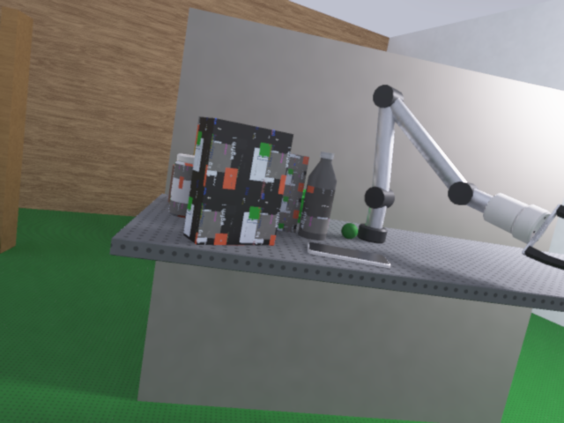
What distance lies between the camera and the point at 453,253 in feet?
3.428

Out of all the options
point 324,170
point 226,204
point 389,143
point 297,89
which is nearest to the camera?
point 226,204

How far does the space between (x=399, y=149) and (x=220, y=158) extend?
886mm

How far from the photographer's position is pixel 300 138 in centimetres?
135.6

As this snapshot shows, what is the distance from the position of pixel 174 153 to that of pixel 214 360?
2.389 feet

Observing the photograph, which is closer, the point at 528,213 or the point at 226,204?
the point at 226,204

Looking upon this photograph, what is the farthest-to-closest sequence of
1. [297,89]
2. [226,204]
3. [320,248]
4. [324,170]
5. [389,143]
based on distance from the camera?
[297,89] → [389,143] → [324,170] → [320,248] → [226,204]

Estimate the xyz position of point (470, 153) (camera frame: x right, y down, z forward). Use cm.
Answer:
(65.6, -20.1, 144.4)

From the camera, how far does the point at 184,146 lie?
4.302 ft

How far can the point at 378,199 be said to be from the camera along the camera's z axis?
3.216 ft

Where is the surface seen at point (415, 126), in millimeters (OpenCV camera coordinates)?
(308, -196, 956)

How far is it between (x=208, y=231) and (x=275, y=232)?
138 mm

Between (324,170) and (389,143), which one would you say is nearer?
(324,170)

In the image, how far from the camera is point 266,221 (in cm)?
76.8

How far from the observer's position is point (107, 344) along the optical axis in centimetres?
176.5

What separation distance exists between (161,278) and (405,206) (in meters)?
0.869

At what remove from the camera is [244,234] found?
74.8 cm

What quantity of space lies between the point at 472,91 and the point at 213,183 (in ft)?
3.628

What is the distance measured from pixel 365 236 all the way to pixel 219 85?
67.0 cm

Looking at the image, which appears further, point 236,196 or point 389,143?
point 389,143

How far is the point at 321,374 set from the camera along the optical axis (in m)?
1.517

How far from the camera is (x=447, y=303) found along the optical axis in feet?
5.038

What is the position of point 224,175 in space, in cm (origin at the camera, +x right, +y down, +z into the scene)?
(-9.7, -6.0, 69.9)
